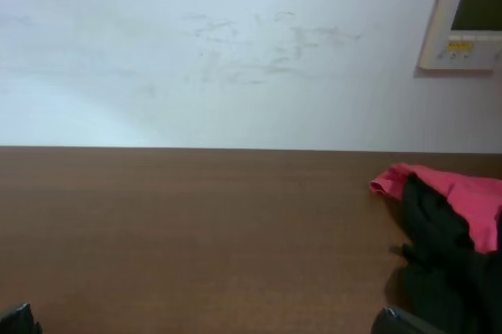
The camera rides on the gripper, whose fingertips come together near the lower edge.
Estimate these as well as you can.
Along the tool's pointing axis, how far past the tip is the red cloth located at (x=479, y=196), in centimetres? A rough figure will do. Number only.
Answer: 29
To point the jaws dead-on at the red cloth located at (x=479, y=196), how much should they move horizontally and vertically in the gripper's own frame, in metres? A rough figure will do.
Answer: right: 0.30, then down: 0.10
